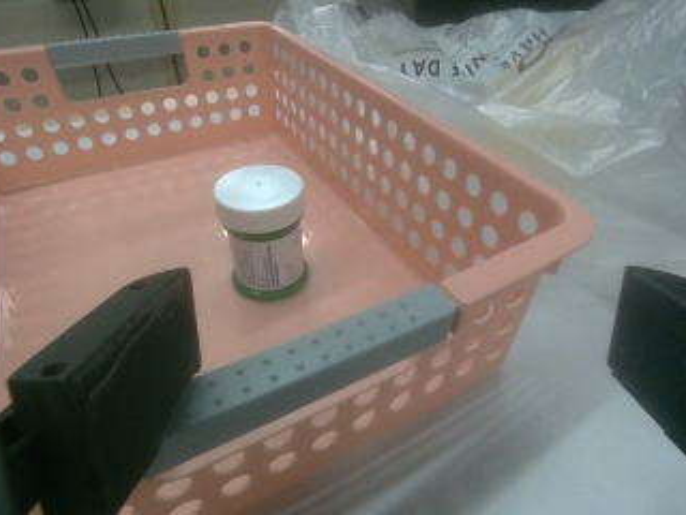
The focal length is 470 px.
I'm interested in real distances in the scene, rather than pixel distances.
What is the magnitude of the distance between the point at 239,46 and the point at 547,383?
0.969 ft

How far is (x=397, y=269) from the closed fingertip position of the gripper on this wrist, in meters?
0.138

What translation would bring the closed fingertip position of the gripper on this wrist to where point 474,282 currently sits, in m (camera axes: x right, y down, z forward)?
(0.022, -0.001, 0.012)

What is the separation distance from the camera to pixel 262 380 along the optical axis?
101mm

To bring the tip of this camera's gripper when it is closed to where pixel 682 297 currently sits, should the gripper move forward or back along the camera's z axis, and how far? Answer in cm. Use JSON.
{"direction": "back", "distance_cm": 4.1}

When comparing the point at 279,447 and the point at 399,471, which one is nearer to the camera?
the point at 279,447

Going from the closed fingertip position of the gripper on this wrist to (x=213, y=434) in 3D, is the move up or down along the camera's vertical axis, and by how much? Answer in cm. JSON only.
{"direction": "down", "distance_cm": 2.9}

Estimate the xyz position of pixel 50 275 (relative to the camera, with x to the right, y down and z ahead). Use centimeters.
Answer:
(-15.4, 1.0, 24.9)

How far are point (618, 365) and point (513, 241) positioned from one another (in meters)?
0.094

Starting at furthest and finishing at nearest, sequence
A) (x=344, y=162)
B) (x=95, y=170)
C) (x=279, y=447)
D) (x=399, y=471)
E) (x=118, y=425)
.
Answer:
(x=95, y=170)
(x=344, y=162)
(x=399, y=471)
(x=279, y=447)
(x=118, y=425)

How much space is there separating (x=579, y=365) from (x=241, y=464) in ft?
0.494

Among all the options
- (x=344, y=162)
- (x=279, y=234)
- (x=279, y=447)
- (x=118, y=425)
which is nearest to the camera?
(x=118, y=425)

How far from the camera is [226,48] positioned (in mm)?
331

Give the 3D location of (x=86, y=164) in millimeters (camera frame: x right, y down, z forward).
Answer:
(-177, -65, 327)

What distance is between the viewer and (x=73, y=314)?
8.98 inches

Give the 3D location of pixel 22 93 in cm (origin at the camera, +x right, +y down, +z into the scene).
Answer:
(-19.7, -10.1, 29.1)

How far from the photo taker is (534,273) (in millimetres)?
131

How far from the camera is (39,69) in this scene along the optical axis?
0.289m

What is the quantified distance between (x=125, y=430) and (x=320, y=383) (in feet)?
0.156

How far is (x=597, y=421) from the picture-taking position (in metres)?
0.182

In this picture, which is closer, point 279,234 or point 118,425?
point 118,425

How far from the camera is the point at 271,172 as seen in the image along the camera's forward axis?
22.1 cm

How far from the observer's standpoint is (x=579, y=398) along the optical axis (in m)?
0.190

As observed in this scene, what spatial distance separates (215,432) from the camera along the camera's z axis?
9.5cm

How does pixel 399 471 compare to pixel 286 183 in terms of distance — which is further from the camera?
pixel 286 183

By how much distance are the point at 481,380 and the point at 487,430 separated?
0.83 inches

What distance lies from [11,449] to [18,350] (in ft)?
0.615
